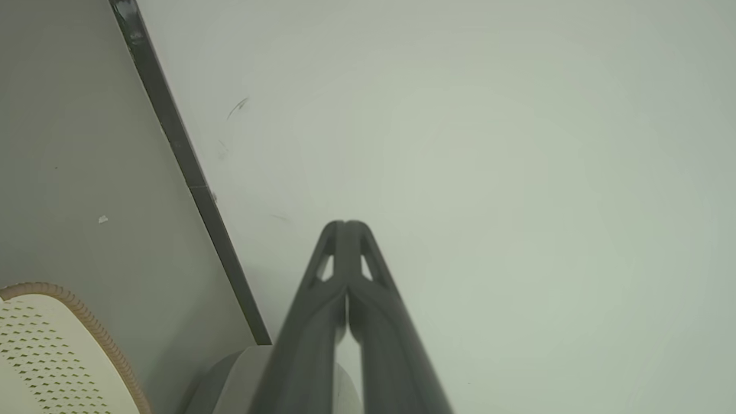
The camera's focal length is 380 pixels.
How far is the point at 416,91 from where the picture was taken, in centimetres? Leave out the unit.
Answer:
64.8
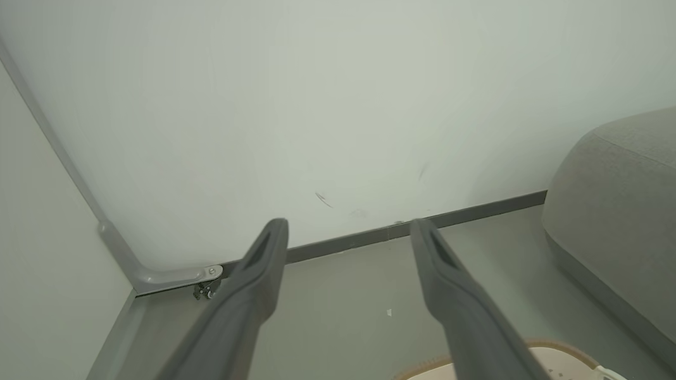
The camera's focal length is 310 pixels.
How far is the point at 542,240 from where the picture was taken, in centimetres? Leave out the unit.
Answer:
73.9
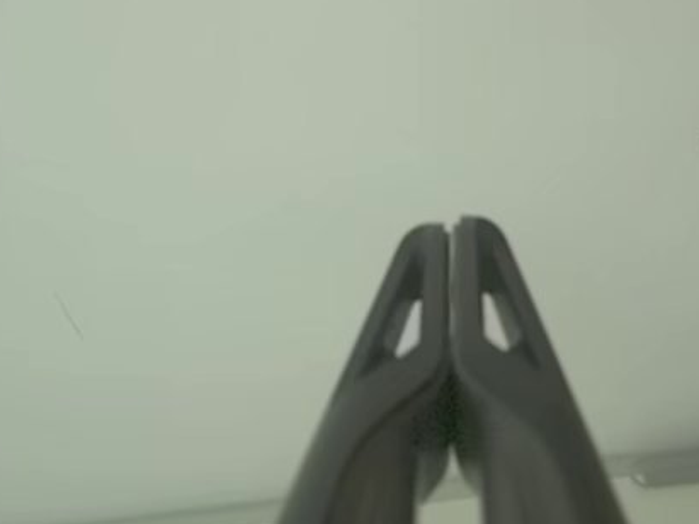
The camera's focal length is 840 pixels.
How far is the point at 157,286 from where the picture was taken, in centimetres? Leave out the unit.
Answer:
84.3
